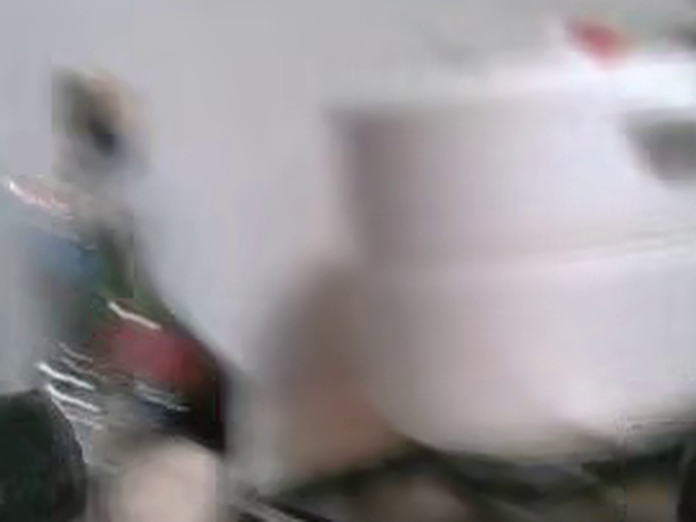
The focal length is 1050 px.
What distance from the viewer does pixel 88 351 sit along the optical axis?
1.625ft

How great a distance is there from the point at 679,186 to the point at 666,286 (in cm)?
4.7

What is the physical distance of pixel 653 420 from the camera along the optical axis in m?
0.489

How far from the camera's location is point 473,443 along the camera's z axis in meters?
0.496

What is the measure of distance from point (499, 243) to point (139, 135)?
0.806ft

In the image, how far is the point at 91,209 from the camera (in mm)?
517

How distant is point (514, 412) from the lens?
0.482 meters

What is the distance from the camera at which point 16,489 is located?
0.256ft

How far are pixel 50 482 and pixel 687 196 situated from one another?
44.6cm

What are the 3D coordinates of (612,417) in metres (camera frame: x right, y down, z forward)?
(0.122, 0.073, 0.481)

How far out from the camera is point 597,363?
1.566ft

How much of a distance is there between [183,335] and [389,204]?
0.408 feet

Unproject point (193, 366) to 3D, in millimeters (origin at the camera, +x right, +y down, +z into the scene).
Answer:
(-78, 54, 521)

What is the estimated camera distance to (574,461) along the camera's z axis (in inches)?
19.48

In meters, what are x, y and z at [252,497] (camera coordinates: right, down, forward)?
(-0.055, 0.137, 0.587)

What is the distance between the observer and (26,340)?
20.45 inches
